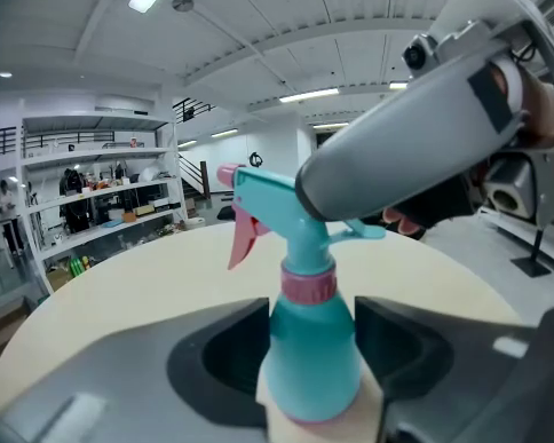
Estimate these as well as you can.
The estimated depth of the spot at pixel (285, 77) from the camera is two hundred seventy-six centimetres.
The camera sees the spot at pixel (189, 92) at a depth of two hundred seventy-six centimetres.
From where the picture was taken, the spot at pixel (165, 222) is about two hundred fifty-five centimetres away.
